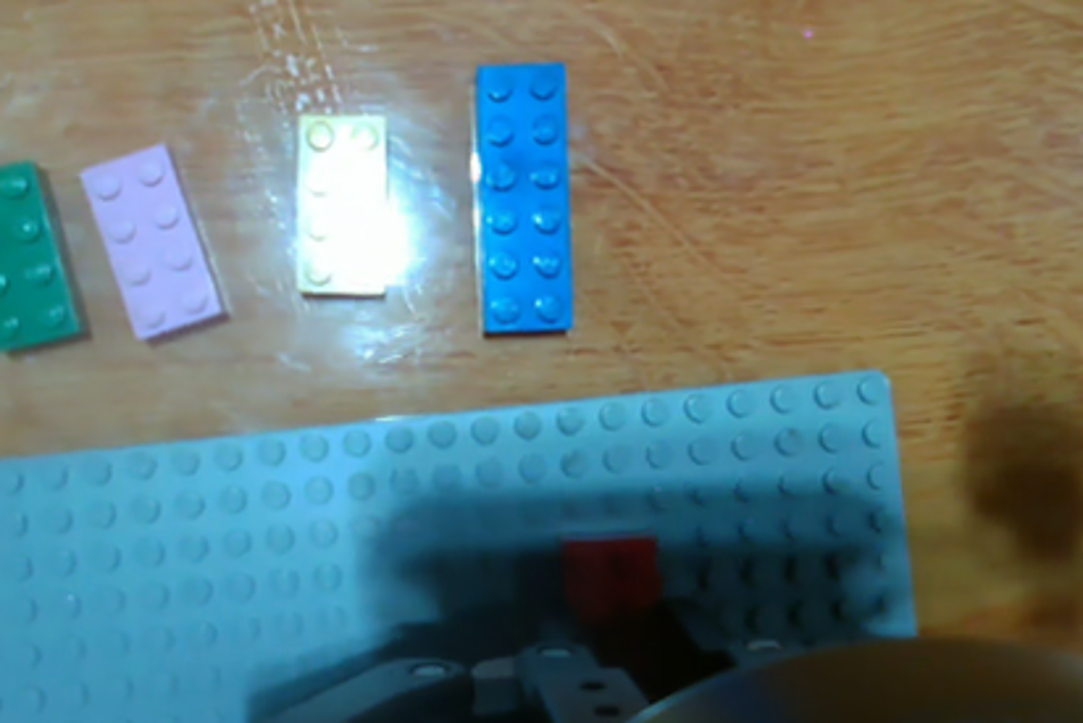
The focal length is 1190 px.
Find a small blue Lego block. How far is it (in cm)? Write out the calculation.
Position in the image: (521, 190)
Opposite edges: (518, 67), (527, 332)
Size in pixels = √((527 − 518)² + (332 − 67)²) = 265 px
Real size ≈ 4.8 cm
Depth = focal length × real size / size in pixels = 1190 × 4.8 / 265 = 21.6 cm
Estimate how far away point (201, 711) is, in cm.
21.9
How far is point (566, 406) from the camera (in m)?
0.22
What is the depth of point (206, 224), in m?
0.22
